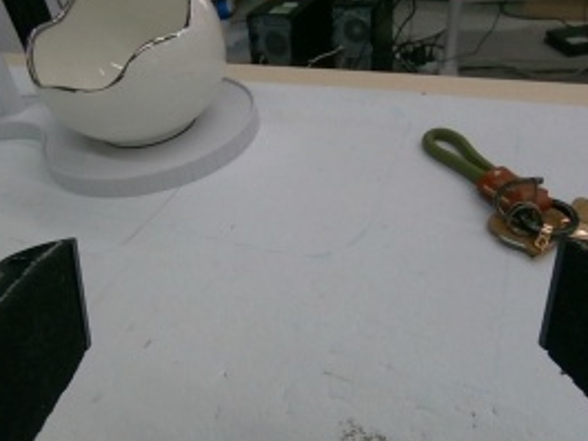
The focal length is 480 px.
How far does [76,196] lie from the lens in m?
0.323

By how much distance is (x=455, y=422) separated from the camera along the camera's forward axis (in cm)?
18.3

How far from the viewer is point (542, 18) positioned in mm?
2221

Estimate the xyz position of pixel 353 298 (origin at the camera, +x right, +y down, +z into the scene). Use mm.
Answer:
(28, 38, 234)

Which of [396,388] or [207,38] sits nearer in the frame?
[396,388]

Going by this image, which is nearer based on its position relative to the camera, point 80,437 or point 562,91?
point 80,437

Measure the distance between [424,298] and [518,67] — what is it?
195.1 centimetres

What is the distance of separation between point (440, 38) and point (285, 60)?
2.622 feet

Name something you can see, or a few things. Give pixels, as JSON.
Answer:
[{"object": "white egg-shaped bowl", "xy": [127, 54]}]

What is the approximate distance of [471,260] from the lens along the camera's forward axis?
9.73 inches

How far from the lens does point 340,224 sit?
276 millimetres

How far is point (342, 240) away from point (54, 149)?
0.758 ft

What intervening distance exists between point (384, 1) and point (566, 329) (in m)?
1.822

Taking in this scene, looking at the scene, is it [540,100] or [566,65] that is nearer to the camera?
[540,100]

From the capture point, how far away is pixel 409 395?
0.633 feet

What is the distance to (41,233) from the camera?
29.4 cm

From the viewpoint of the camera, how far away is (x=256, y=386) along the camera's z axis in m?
0.200

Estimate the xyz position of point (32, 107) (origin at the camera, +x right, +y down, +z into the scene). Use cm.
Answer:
(-23.1, -10.0, 41.3)
